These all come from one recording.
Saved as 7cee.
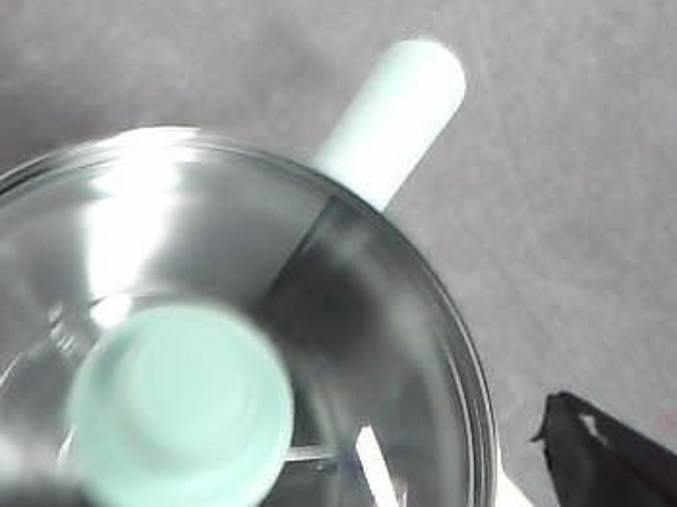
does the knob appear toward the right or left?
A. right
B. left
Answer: B
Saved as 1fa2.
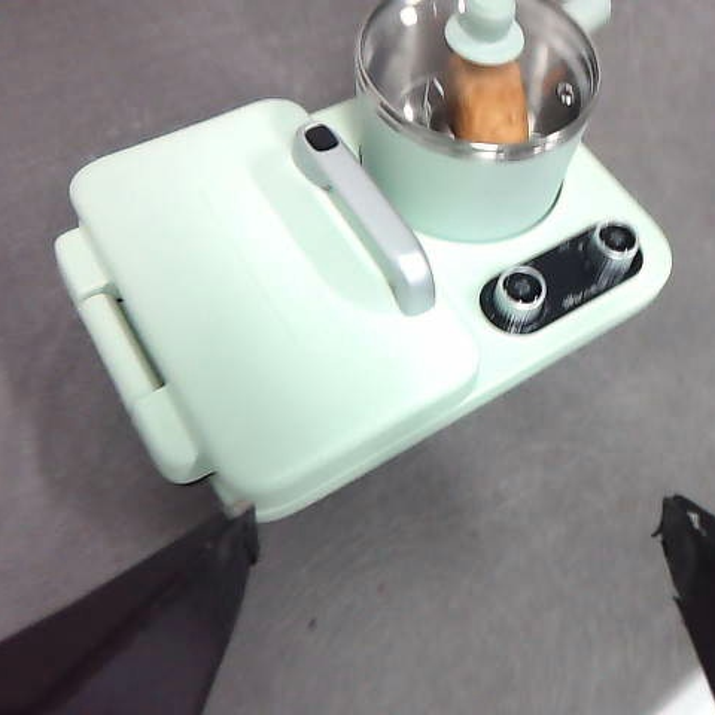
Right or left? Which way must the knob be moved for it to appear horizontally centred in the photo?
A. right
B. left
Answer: B
